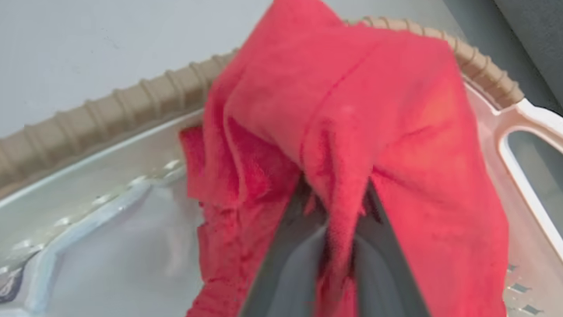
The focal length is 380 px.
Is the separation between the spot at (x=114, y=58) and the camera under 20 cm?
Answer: Nope
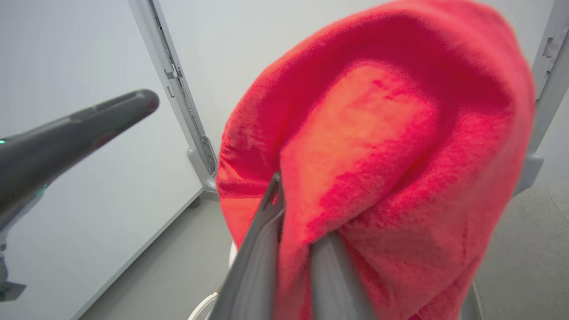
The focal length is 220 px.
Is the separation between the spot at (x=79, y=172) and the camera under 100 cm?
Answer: Yep
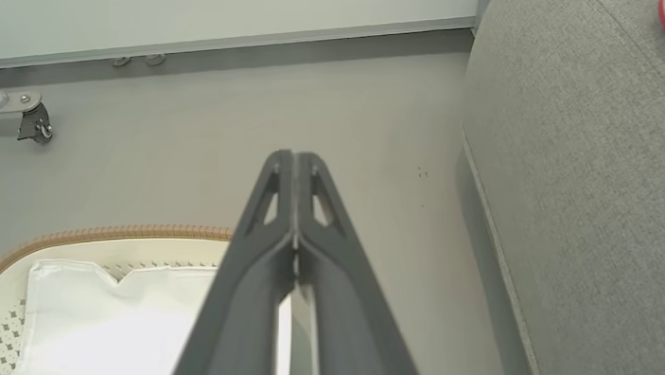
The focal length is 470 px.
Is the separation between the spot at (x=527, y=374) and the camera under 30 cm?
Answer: Nope
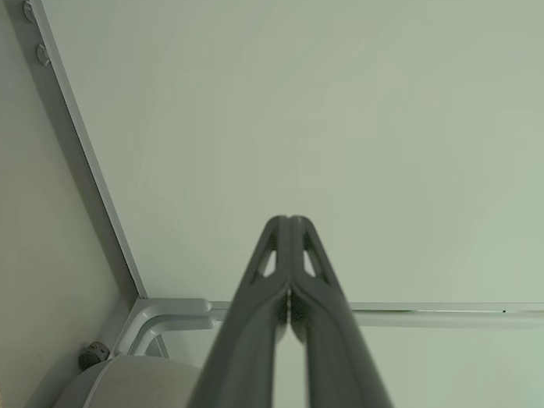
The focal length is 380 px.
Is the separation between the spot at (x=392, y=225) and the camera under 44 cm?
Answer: Nope
